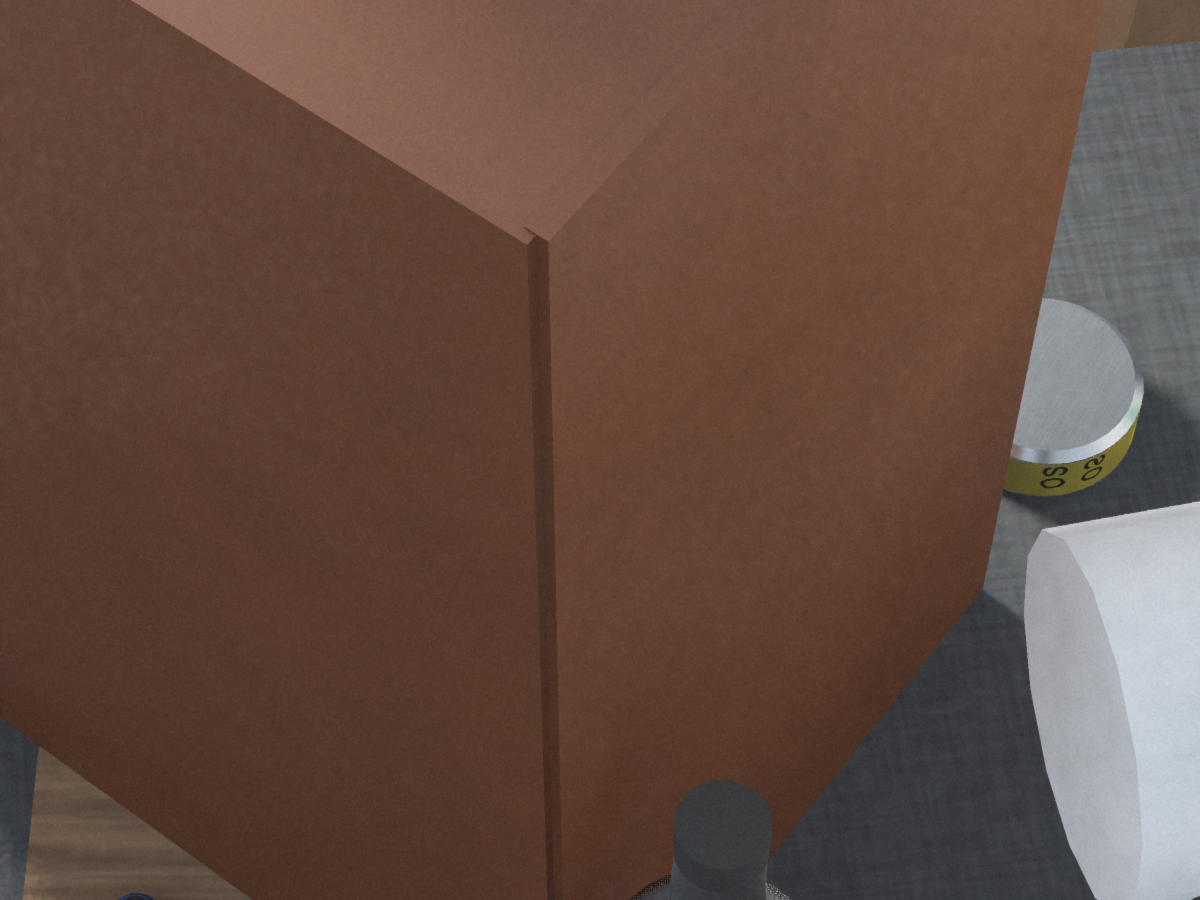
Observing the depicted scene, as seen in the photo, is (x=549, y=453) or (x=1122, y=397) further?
(x=1122, y=397)

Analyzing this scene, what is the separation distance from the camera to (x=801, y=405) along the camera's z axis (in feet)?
3.324

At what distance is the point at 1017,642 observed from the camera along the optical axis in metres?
1.371

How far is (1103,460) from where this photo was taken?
54.81 inches

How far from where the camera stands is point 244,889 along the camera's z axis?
1.305 metres

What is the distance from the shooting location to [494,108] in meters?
0.788

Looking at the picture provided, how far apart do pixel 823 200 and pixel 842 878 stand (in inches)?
18.18

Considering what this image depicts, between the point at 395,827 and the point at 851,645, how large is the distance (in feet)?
0.675

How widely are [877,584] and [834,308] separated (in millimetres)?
254

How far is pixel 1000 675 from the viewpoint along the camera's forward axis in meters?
1.363

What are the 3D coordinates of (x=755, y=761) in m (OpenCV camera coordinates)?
(0.058, 0.115, 1.210)

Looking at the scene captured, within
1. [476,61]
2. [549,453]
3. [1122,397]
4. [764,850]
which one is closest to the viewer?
[476,61]

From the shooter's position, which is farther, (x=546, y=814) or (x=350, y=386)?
(x=546, y=814)

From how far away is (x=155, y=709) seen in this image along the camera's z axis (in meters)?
1.209

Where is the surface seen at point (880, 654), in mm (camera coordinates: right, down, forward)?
(111, 81, 1288)

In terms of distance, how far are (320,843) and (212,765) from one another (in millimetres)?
52

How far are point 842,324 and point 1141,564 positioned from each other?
185 millimetres

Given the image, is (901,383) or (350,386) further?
(901,383)

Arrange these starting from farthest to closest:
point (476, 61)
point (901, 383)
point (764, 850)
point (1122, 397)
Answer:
point (1122, 397) > point (901, 383) > point (764, 850) > point (476, 61)

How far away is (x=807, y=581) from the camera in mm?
1133

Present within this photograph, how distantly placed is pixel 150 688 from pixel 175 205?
1.169 ft

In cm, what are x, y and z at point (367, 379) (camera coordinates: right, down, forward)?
(-6.2, -1.9, 87.8)

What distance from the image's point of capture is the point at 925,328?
1.086 metres
